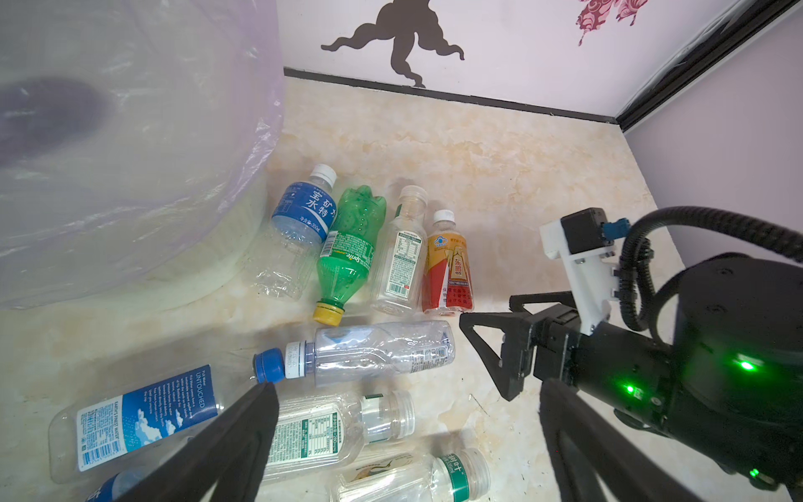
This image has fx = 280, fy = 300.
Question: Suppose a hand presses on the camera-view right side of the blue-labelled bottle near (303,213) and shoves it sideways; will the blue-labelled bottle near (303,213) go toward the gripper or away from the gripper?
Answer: away from the gripper

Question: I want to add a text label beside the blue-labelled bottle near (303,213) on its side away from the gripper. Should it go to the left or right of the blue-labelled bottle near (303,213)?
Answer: left

